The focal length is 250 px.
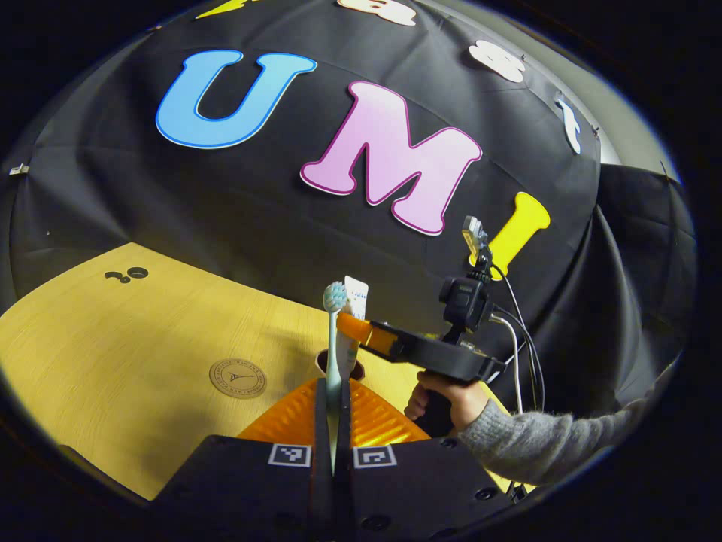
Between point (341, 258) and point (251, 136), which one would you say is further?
point (341, 258)

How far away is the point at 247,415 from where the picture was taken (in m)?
0.25

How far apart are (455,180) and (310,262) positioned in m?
0.42

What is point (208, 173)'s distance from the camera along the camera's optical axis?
40.6 cm

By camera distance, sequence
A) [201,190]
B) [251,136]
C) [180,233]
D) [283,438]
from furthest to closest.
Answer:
1. [180,233]
2. [201,190]
3. [251,136]
4. [283,438]

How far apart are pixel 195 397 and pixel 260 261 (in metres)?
0.41

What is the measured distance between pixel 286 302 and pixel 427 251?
1.324ft

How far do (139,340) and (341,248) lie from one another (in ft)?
1.58

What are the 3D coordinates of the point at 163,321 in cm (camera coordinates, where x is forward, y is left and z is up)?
(32.8, 36.4, -10.5)

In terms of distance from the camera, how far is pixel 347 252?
571mm

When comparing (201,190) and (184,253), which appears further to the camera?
(184,253)

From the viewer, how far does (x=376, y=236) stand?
557 mm

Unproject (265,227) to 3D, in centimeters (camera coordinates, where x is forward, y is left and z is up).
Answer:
(51.2, 21.7, 11.4)

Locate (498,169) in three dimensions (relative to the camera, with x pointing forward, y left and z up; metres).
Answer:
(0.512, -0.371, 0.303)

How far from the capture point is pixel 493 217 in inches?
22.75

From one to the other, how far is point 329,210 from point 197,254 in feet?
1.23

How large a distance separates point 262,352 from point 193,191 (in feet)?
1.42

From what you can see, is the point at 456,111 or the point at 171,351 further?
the point at 456,111

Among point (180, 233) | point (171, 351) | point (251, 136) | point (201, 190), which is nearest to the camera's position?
point (171, 351)

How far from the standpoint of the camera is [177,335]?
0.32 metres

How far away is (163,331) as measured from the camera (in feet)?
1.00

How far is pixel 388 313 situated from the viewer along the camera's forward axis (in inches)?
27.76

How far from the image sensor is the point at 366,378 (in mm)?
470
